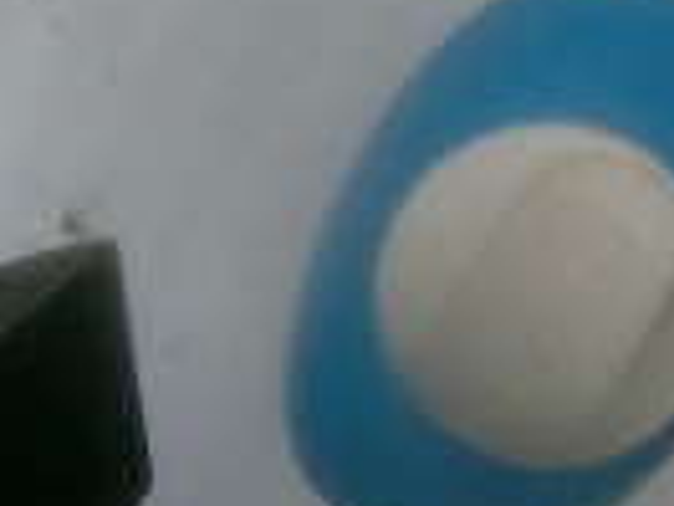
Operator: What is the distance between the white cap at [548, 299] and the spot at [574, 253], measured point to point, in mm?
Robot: The segment joining the white cap at [548, 299] and the spot at [574, 253] has a length of 5 mm.
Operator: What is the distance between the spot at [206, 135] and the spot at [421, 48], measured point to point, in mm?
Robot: The segment joining the spot at [206, 135] and the spot at [421, 48] has a length of 61 mm.
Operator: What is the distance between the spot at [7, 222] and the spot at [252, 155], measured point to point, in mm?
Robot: The segment joining the spot at [7, 222] and the spot at [252, 155] has a length of 69 mm.
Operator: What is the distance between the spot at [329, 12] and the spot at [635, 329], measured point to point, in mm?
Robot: The segment joining the spot at [329, 12] and the spot at [635, 329] has a length of 209 mm.
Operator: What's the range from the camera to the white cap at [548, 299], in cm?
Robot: The white cap at [548, 299] lies at roughly 9.5 cm from the camera.
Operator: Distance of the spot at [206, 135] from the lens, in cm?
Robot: Relative to the camera, the spot at [206, 135] sits at a depth of 30.2 cm.
